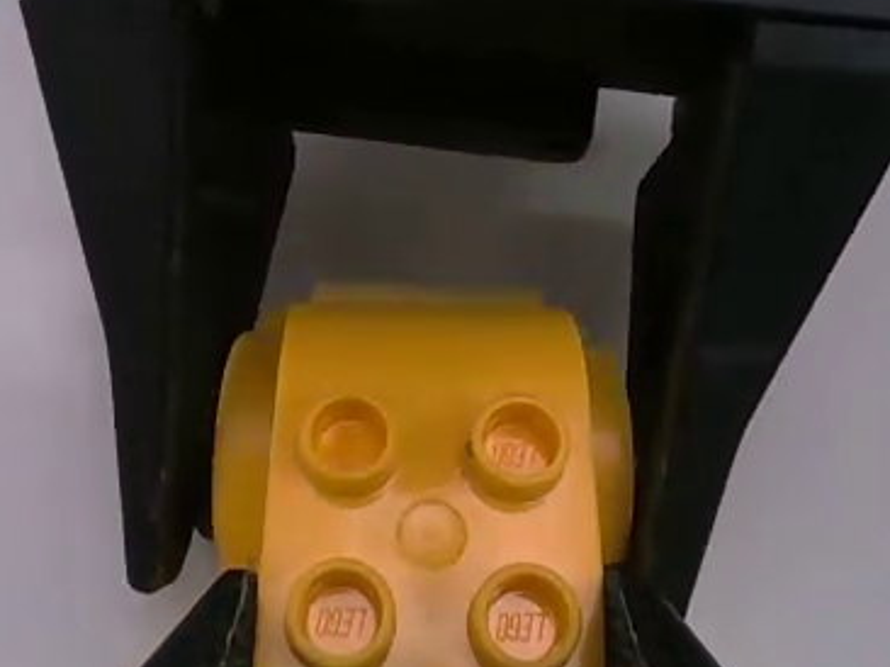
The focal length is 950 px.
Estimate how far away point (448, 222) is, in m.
0.177
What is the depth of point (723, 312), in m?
0.108
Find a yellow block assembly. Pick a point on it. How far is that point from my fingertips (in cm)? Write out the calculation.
Where the fingertips would meet: pixel (412, 626), depth ~ 9.5 cm
Yellow block assembly: pixel (417, 453), depth ~ 9.2 cm
Forward = object depth - fingertip depth = 9.2 - 9.5 = -0.3 cm
Right of the fingertips ~ 0.0 cm
Down from the fingertips ~ -1.8 cm
Distance = sqrt(forward**2 + right**2 + down**2) = sqrt((-0.3)**2 + 0.0**2 + (-1.8)**2) = 1.8 cm
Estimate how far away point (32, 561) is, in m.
0.143
